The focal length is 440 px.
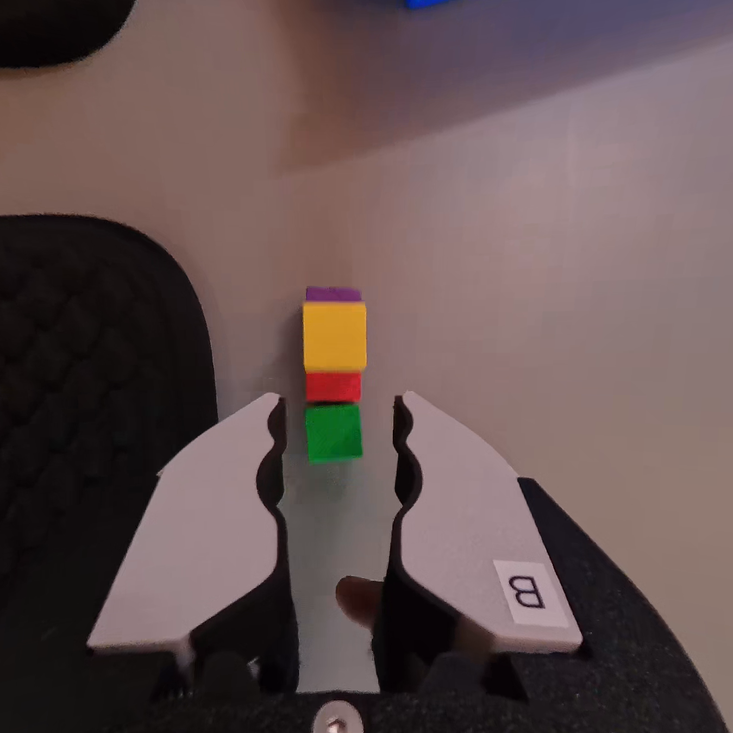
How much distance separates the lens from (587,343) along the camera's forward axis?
193 mm

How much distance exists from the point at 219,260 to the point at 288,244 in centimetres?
2.8

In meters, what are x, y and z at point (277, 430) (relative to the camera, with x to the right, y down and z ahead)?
(-0.024, 0.017, 0.113)

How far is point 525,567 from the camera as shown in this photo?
0.236 ft

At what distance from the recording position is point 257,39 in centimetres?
19.0

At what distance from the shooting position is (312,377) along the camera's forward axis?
0.151 metres

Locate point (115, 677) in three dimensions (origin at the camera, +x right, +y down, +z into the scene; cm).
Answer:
(-3.3, 4.1, 5.1)

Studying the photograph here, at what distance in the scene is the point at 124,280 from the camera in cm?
15.8

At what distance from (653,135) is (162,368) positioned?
22.0cm

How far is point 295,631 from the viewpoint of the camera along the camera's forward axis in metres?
0.166

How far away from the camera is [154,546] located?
0.232 feet

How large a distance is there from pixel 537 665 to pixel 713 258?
20.8 centimetres

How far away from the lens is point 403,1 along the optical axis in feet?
0.649

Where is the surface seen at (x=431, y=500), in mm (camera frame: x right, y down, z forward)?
(13, 27, 85)

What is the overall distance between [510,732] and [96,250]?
0.591ft

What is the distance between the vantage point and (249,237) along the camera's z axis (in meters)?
0.182
